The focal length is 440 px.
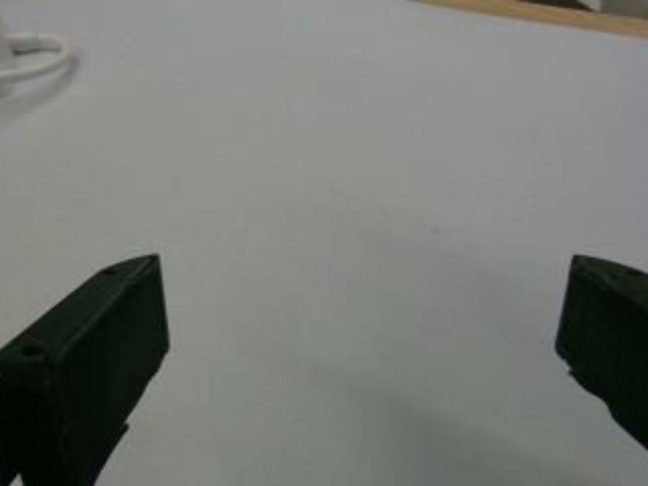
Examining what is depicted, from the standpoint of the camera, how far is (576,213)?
19.0 cm

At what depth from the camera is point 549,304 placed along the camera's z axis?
0.523ft

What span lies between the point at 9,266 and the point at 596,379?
0.20m

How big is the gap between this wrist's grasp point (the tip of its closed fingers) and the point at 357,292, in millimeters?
54

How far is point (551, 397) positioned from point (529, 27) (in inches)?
11.08

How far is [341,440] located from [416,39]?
10.77 inches

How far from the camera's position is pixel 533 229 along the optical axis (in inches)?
7.25

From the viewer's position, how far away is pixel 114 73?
28.6 centimetres

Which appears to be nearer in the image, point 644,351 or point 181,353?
point 644,351

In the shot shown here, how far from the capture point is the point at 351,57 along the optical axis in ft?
0.95

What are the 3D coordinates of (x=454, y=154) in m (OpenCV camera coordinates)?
(0.065, -0.044, 0.219)

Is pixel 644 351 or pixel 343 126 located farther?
pixel 343 126

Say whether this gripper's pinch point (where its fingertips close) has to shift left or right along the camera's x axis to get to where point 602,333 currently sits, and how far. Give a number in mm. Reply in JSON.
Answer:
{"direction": "right", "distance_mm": 44}

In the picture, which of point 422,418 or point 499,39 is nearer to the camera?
point 422,418

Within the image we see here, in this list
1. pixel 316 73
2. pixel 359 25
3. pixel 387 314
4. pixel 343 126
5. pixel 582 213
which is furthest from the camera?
pixel 359 25

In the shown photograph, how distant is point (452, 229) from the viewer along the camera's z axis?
185mm

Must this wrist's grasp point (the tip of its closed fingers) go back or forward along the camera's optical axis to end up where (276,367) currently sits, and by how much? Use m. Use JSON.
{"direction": "forward", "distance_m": 0.033}

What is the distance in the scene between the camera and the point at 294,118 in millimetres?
244

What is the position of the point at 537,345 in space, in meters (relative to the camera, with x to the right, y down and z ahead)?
(0.072, 0.035, 0.149)

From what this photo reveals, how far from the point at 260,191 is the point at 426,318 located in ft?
0.32

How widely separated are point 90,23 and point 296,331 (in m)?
0.33

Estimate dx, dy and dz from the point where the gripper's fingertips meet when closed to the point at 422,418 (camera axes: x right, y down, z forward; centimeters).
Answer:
(2.2, 4.7, 2.1)

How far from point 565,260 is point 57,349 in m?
0.17

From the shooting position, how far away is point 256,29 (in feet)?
1.06

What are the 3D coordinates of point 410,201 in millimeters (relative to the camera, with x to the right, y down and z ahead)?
(38, -19, 197)

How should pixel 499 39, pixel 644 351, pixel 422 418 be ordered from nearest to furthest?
pixel 644 351
pixel 422 418
pixel 499 39

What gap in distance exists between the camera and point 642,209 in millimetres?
190
